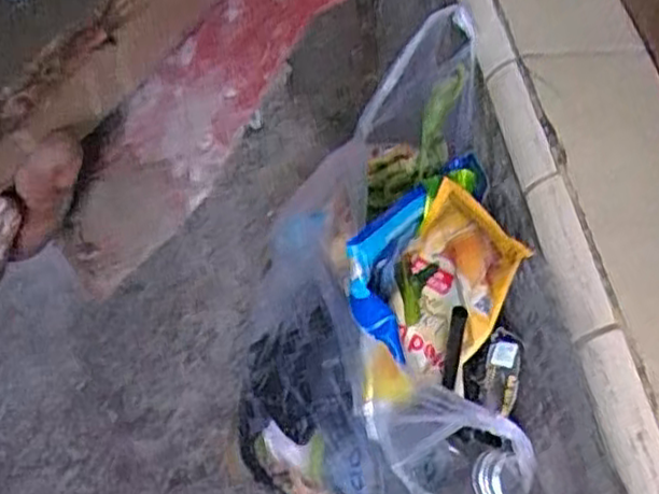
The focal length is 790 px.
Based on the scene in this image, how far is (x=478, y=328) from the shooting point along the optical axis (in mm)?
444

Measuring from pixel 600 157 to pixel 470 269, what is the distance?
0.312ft

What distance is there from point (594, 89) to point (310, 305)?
233 mm

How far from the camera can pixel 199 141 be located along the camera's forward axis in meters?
0.239

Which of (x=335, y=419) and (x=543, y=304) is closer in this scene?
(x=543, y=304)

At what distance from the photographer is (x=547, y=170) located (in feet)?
1.415

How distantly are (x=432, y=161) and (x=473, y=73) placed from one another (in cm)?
6.4

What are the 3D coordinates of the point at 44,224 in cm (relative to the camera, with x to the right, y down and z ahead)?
(-8.5, -0.7, 23.4)

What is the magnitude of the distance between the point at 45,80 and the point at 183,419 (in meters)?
0.508

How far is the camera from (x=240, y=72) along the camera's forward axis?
247 mm

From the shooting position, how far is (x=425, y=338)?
479 mm

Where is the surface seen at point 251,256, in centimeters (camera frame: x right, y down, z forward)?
(-7.3, 0.9, 73.6)

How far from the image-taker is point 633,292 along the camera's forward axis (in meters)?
0.373

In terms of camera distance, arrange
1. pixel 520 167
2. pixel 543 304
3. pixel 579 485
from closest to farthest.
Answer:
pixel 579 485 < pixel 543 304 < pixel 520 167

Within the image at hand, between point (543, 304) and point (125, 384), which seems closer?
point (543, 304)

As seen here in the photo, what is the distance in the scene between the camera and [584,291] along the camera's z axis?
1.244 ft

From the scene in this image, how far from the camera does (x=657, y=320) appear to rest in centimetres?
36.1

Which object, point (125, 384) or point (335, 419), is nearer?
point (335, 419)

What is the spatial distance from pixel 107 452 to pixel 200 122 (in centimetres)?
45.6

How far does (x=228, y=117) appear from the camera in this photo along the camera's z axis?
0.769 feet

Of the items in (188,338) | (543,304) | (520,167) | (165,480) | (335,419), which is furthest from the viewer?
(188,338)

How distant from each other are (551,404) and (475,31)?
0.251 metres

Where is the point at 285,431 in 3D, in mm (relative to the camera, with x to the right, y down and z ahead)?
(-30, 129, 546)
